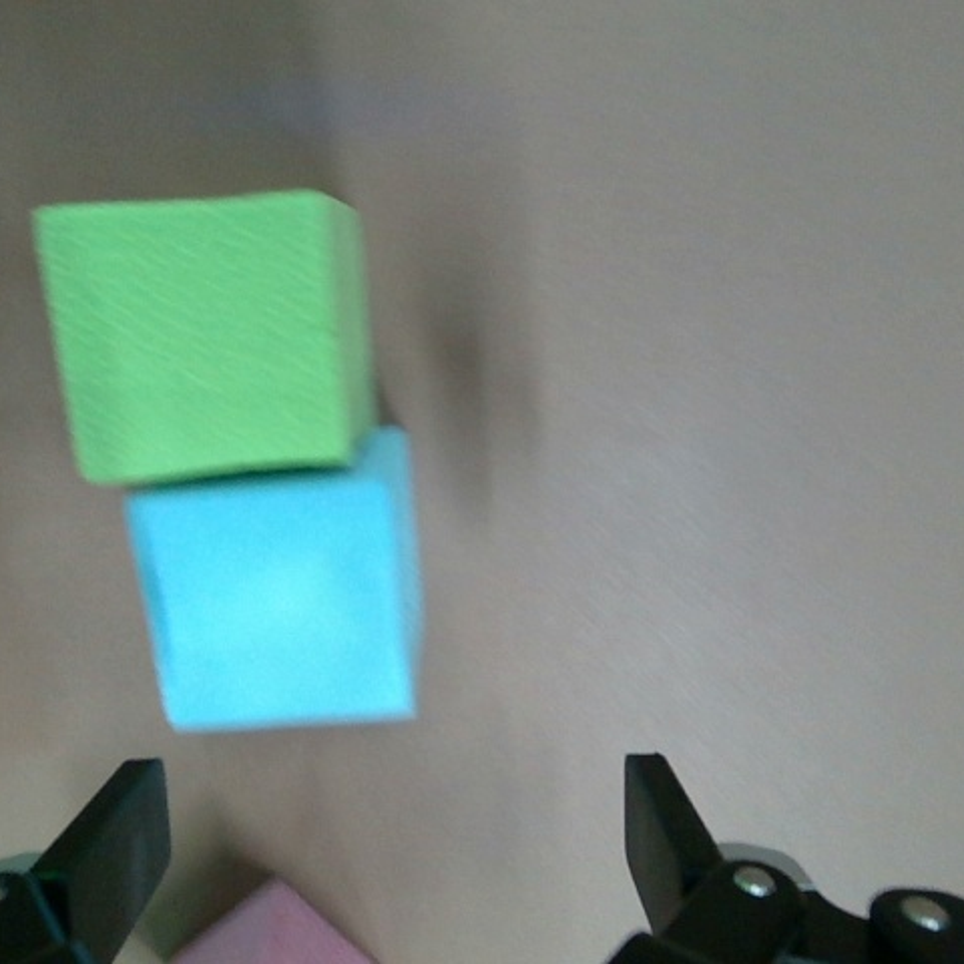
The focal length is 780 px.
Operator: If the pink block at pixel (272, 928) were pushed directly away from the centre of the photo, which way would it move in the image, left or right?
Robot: left
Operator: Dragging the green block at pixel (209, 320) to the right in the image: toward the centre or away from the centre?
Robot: toward the centre
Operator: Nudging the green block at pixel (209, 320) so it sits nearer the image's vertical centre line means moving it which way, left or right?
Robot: right
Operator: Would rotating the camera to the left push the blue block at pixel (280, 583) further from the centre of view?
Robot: no
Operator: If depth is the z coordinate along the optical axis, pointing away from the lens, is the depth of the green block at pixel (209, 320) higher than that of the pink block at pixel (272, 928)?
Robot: no
